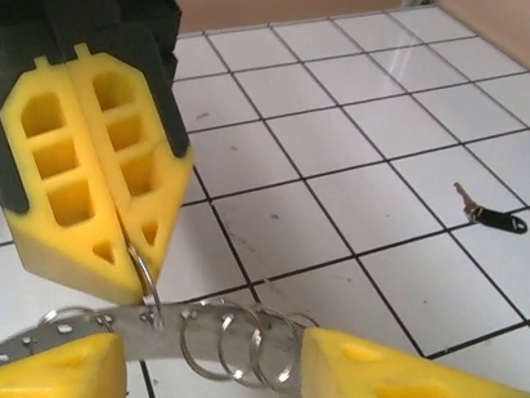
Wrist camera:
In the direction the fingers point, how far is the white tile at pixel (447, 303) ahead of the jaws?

Around 25.3 cm forward.

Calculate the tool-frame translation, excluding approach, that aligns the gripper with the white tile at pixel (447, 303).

Shift 19.7 cm right and 20.8 cm down.

